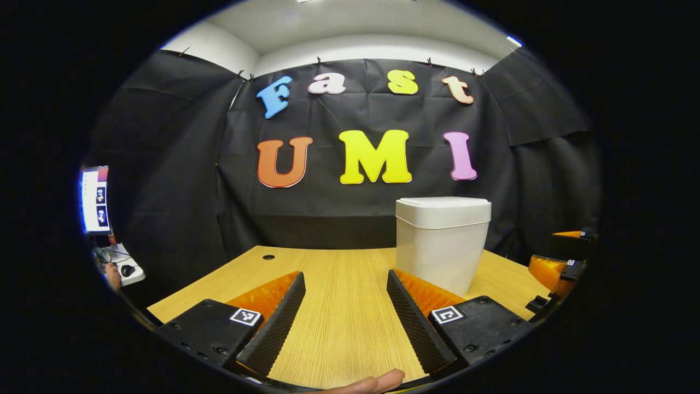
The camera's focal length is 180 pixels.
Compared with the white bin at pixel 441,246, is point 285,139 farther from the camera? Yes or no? yes
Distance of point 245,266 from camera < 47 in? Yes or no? yes
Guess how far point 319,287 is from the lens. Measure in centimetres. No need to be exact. 41 cm
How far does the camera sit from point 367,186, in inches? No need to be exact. 30 in
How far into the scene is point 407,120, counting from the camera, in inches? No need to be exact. 30 in
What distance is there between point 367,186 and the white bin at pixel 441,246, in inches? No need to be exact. 21 in
